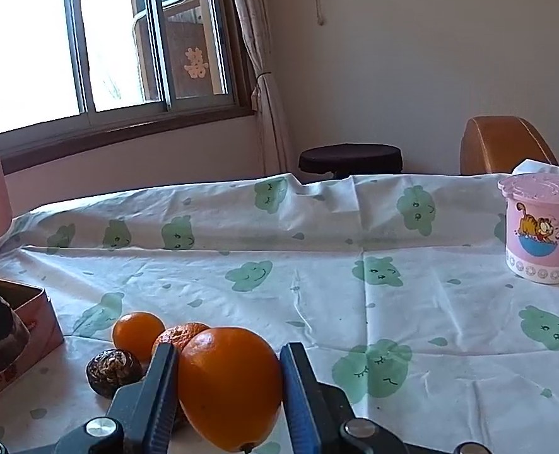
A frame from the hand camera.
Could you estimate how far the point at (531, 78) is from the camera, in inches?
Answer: Maybe 73 inches.
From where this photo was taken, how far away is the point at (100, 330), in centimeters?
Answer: That's 29 centimeters.
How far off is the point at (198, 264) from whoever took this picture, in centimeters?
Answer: About 41 centimeters.
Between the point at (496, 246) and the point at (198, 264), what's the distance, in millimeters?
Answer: Around 328 millimeters.
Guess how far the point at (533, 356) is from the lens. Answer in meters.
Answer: The point at (533, 356) sits about 0.21 meters away.
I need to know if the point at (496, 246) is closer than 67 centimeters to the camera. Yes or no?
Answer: yes
